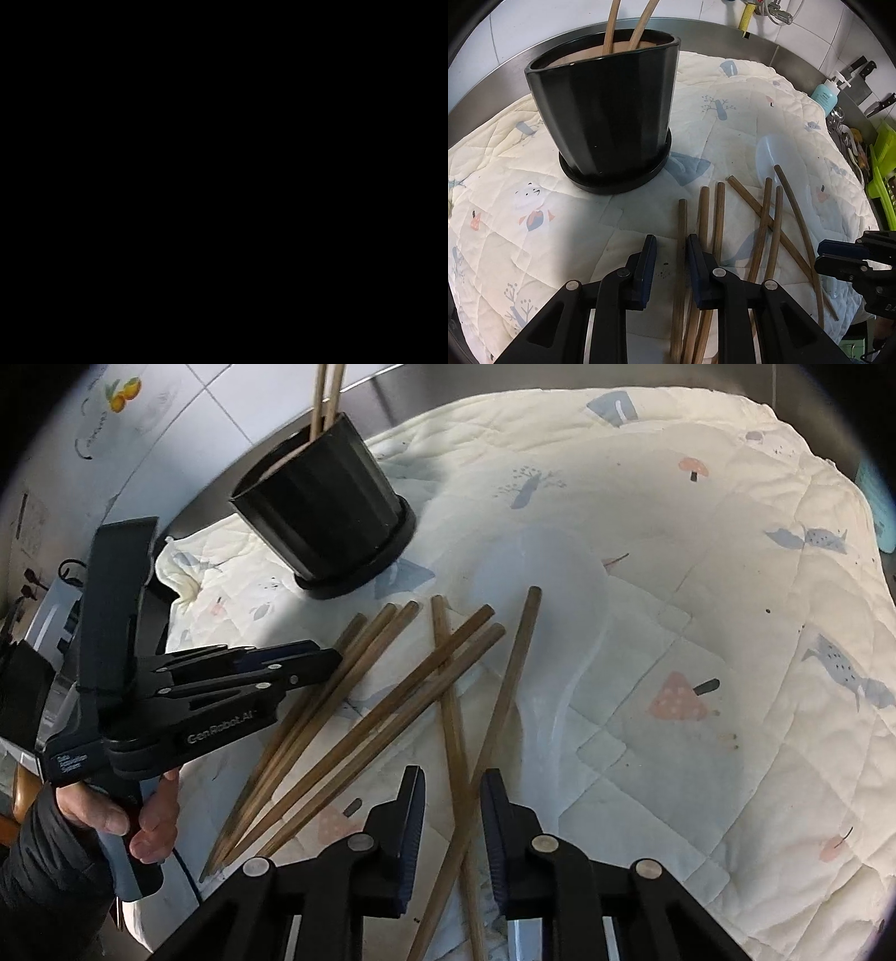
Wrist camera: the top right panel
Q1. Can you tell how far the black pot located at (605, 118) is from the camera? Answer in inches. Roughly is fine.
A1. 3 in

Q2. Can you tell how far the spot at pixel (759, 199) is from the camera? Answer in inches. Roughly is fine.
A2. 6 in

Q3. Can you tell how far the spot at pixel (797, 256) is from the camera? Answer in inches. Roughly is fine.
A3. 5 in

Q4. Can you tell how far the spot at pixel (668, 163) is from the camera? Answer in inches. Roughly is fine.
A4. 6 in

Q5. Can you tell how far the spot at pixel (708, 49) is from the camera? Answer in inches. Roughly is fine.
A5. 9 in

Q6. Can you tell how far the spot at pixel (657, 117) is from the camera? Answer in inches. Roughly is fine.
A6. 4 in

